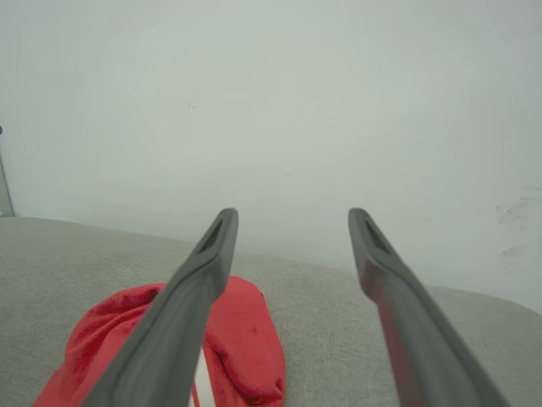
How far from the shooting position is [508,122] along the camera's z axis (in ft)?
1.63

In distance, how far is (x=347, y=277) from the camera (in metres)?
0.46

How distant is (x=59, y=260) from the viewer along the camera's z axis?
43.7 centimetres

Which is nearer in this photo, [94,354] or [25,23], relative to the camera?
[94,354]

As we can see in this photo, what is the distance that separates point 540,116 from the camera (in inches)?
18.93

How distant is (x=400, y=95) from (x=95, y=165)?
77.5 cm

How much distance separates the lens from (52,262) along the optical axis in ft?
1.41

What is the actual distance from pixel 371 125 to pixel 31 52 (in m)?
0.88

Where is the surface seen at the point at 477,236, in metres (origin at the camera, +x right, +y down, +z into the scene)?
(0.454, 0.073, 0.569)

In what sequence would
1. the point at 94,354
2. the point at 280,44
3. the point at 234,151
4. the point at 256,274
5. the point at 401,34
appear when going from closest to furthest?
the point at 94,354, the point at 256,274, the point at 401,34, the point at 280,44, the point at 234,151

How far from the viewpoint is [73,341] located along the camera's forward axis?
22.4 centimetres

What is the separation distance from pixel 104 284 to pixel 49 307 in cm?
6.4

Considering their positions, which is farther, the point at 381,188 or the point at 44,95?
the point at 44,95

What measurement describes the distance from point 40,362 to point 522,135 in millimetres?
809

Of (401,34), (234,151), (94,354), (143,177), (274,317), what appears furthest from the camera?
(143,177)

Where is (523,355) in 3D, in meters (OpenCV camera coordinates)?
(0.312, 0.189, 0.307)

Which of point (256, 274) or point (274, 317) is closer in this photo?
point (274, 317)

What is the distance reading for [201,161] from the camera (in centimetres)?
68.0

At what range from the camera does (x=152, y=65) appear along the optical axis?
0.65 metres

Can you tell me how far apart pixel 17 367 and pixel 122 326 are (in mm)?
136

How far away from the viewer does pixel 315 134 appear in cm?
59.6

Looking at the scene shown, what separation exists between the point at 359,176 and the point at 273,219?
228 mm

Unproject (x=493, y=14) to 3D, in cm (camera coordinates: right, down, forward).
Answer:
(40.8, -34.8, 45.7)
